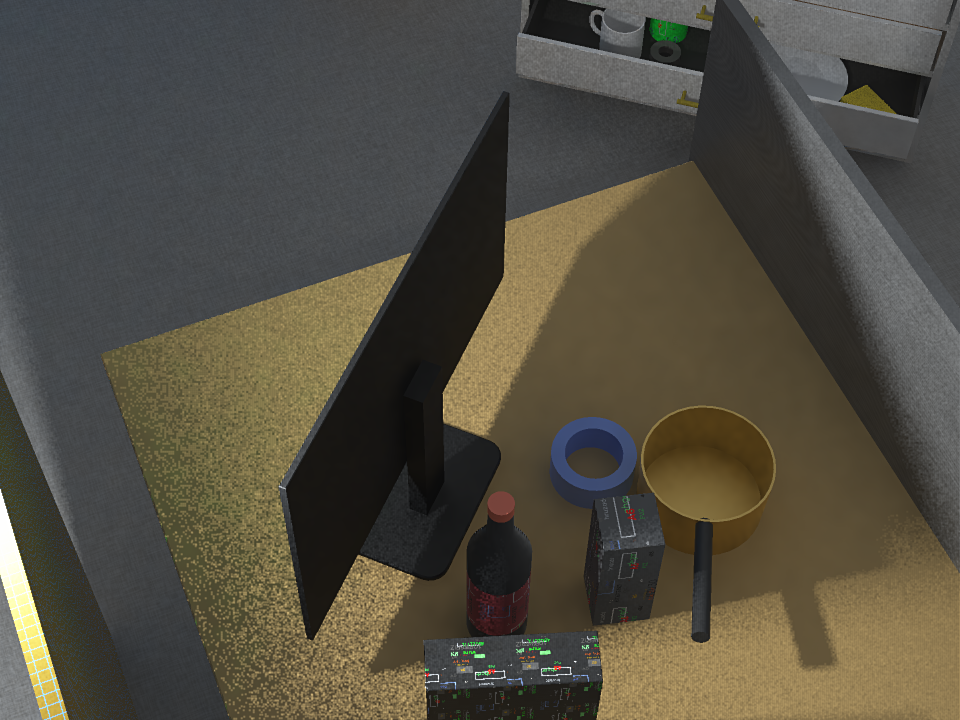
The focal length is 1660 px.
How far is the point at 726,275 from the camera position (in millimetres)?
2374

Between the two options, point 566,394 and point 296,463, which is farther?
point 566,394

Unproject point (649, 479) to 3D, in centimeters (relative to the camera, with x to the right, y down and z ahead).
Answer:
(22.3, 15.7, 218.0)

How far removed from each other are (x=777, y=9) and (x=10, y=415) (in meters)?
1.878

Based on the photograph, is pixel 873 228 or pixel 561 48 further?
pixel 561 48

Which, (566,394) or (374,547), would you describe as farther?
(566,394)

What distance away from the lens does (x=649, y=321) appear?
7.638 ft

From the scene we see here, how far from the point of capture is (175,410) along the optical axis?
7.347 feet

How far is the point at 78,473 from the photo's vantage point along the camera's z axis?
3.140 m

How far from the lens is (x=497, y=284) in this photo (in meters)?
2.195

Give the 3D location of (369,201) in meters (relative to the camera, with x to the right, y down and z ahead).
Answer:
(-0.234, -0.336, 3.517)

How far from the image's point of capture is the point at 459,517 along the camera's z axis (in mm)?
2140

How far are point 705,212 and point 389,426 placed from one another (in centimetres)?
74.1

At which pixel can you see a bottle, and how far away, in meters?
(498, 573), 1.888 meters

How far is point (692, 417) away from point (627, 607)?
0.274m

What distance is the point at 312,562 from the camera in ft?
5.915

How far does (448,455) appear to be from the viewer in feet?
7.190

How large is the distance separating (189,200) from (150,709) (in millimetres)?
1139
